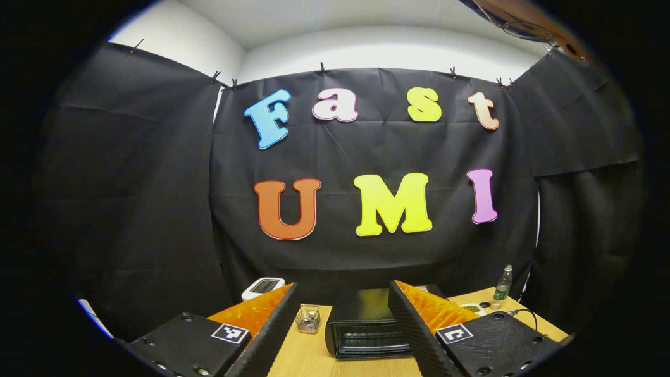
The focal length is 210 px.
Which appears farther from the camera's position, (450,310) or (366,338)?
(366,338)

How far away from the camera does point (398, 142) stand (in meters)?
0.84

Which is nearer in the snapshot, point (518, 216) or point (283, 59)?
point (518, 216)

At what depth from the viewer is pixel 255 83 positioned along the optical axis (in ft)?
3.12

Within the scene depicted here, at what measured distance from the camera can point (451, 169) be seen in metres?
0.79

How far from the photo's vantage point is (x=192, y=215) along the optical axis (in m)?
0.68

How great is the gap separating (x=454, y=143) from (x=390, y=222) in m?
0.53

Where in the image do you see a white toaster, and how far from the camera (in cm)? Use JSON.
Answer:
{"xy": [262, 286], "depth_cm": 59.9}

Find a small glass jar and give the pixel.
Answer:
(308, 319)

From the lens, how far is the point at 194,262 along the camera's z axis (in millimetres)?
643

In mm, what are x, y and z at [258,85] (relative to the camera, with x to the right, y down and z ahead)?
(-442, -668, 948)

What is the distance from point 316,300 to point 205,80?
136.3 centimetres

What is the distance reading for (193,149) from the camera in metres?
0.72

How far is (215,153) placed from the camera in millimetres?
842

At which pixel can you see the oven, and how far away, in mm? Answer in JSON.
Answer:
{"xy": [364, 333], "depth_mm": 431}

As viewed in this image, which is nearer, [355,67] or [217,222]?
[217,222]

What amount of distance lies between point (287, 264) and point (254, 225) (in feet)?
0.78

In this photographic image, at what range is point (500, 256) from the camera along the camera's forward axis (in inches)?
26.86

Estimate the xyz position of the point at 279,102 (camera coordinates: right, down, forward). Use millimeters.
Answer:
(-287, -503, 924)

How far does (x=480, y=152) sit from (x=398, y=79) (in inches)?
23.44
